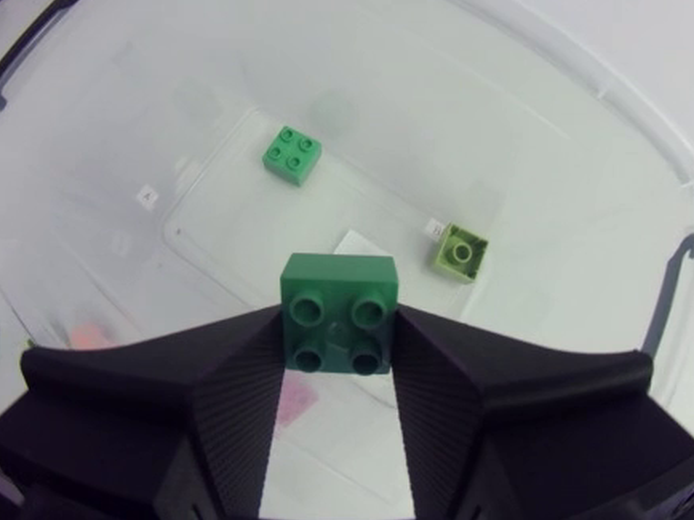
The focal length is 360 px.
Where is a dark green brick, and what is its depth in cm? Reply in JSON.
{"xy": [343, 314], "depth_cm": 9.2}
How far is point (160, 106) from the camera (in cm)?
29.5
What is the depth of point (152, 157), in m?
0.28
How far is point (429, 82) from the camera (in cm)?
32.2
